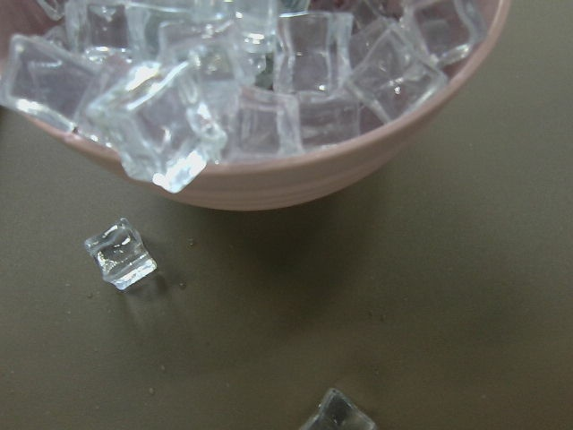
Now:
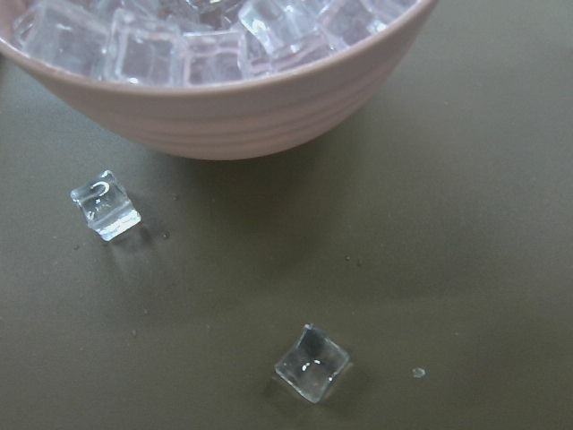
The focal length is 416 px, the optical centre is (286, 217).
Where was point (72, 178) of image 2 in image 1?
[85, 220]
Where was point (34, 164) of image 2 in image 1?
[44, 204]
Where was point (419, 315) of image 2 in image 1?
[445, 376]
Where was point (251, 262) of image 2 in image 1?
[270, 316]
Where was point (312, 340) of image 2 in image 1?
[337, 408]
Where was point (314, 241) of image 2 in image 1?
[336, 293]
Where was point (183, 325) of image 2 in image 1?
[202, 383]
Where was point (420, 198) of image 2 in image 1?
[445, 247]
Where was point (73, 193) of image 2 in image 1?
[87, 242]
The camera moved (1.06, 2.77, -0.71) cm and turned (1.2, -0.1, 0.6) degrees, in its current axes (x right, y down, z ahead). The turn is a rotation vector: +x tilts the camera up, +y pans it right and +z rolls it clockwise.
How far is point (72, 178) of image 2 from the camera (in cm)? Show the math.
Match in image 1: (85, 220)
Lens distortion: small
Corrected for the turn = (85, 220) rotated by (-1.2, 0.1, -0.6) degrees = (86, 231)
Disparity in y = 231 - 178 = 53 px
Pixels from centre = 231 - 217 = 14 px
Depth = (focal length * move down - pixels from centre * move ahead) / disparity = (416 * 2.77 - 14 * (-0.71)) / 53 = (1152.32 - (-9.94)) / 53 = 1162.26 / 53 = 21.9 cm
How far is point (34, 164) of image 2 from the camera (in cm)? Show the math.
Match in image 1: (44, 204)
Lens distortion: small
Corrected for the turn = (44, 204) rotated by (-1.2, 0.1, -0.6) degrees = (45, 215)
Disparity in y = 215 - 164 = 51 px
Pixels from centre = 215 - 217 = -2 px
Depth = (focal length * move down - pixels from centre * move ahead) / disparity = (416 * 2.77 - (-2) * (-0.71)) / 51 = (1152.32 - 1.42) / 51 = 1150.9 / 51 = 22.6 cm
